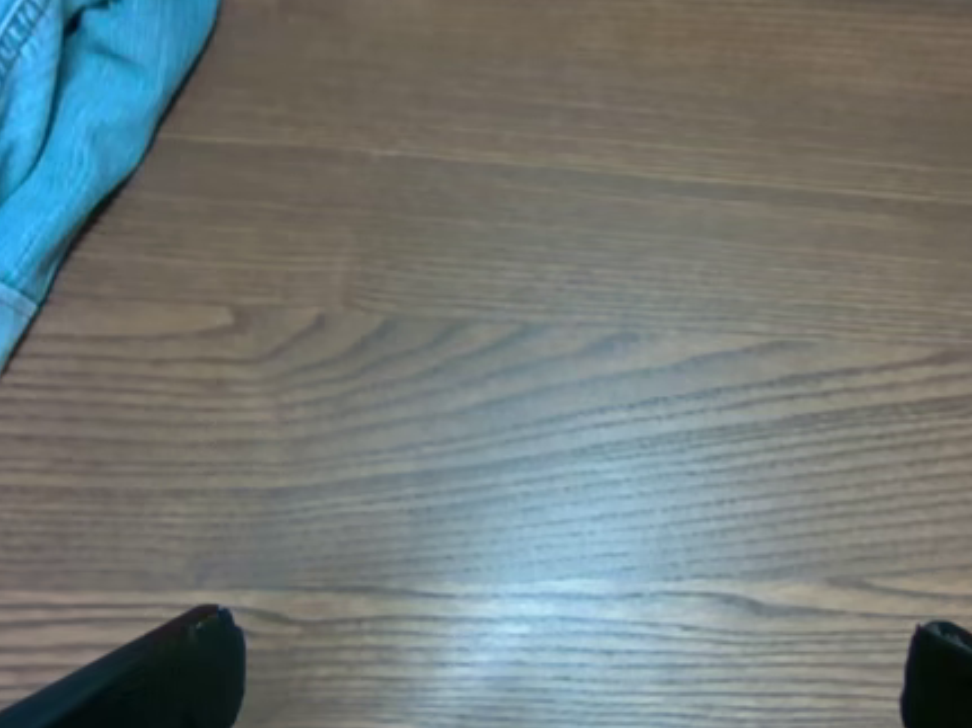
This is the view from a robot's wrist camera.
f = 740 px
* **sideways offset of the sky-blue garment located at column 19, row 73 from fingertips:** Left: 23.8 cm.
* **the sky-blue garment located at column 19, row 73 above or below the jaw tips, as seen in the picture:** Above.
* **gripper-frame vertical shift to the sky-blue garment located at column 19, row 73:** Up: 5.8 cm.
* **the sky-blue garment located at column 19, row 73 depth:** 30.7 cm.
